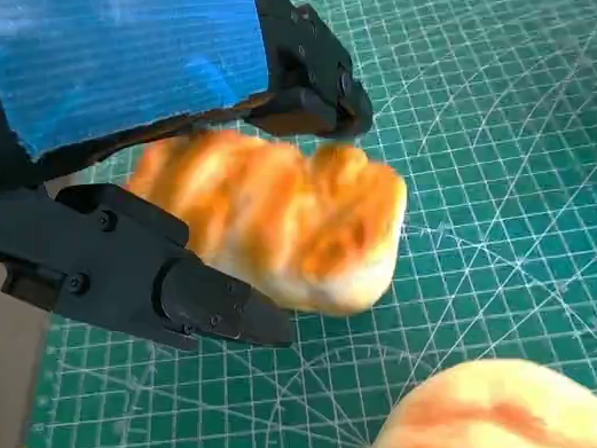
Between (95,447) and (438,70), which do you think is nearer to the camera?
(95,447)

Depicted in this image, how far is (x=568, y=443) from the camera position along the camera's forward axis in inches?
4.11

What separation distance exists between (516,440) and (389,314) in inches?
2.70

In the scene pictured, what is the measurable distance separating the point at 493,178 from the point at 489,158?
1.1cm

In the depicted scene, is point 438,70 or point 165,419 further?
point 438,70

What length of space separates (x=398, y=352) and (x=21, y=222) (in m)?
0.131

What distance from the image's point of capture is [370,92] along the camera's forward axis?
23.1cm

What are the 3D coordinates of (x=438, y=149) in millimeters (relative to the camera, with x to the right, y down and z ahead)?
(63, -34, 207)

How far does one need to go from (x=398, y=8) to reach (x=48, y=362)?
0.841 ft

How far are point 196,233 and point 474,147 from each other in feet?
0.439

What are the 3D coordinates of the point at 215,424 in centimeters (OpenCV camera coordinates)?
(-2.9, 7.1, 15.6)

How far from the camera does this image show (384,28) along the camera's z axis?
0.840ft

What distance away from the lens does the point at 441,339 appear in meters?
0.163

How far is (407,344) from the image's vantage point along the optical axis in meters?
0.163

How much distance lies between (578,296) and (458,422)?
84 millimetres

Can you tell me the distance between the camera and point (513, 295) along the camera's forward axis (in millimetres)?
168

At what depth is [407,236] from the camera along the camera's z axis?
186 mm

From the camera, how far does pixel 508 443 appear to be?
0.104 meters

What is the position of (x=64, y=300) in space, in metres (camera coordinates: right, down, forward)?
(-0.040, 0.013, 0.075)

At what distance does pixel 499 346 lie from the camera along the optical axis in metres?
0.159
